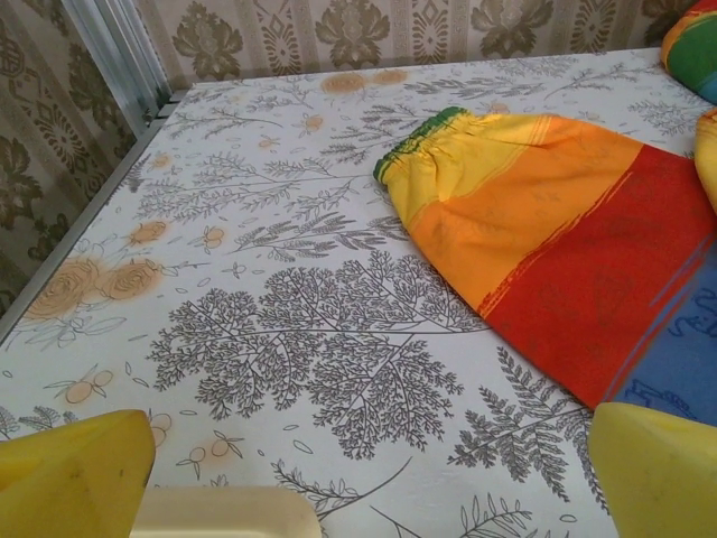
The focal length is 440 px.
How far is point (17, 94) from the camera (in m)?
0.32
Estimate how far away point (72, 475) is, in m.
0.07
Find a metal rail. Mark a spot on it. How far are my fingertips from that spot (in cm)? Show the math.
Where the fingertips would meet: at (370, 429), depth ≈ 9.4 cm
Metal rail: at (118, 56), depth ≈ 40.6 cm
Forward = object depth - fingertip depth = 40.6 - 9.4 = 31.2 cm
Right of the fingertips ≈ -23.2 cm
Down from the fingertips ≈ -23.5 cm
Distance = √(forward² + right² + down²) = √(31.2² + (-23.2)² + (-23.5)²) = 45.4 cm
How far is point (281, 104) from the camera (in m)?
0.36
